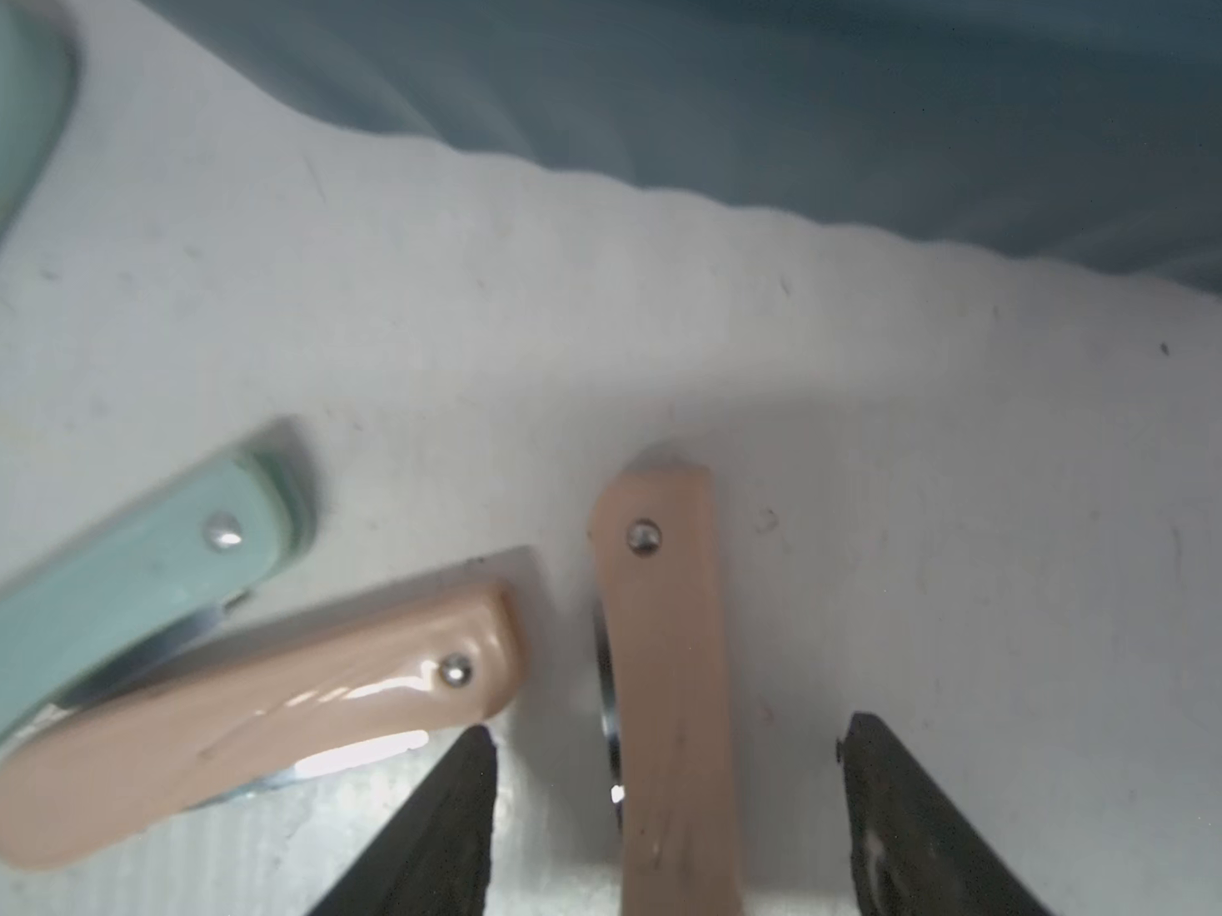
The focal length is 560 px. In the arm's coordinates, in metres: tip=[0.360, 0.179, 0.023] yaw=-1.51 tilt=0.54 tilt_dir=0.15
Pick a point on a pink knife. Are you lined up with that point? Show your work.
Pink knife: at (660, 609)
Where the gripper would land: (645, 754)
Error right in the image ≈ 0.002 m
Error up in the image ≈ 0.022 m
Image right, in the arm's axes = (cos(yaw), sin(yaw)) = (cos(-1.51), sin(-1.51)) = (0.061, -0.998)
Image up, in the arm's axes = (-sin(yaw), cos(yaw)) = (0.998, 0.061)
Move = error right × image right + error up × image up = 0.002 × (0.061, -0.998) + 0.022 × (0.998, 0.061) = (0.022, -0.001) m
New position = tip + move = (0.360, 0.179) + (0.022, -0.001) = (0.382, 0.178) m
Length of the move = √(0.022² + (-0.001)²) = 0.022 m
Lined up (within 0.02 m)? 0.022 ≥ 0.02, so no
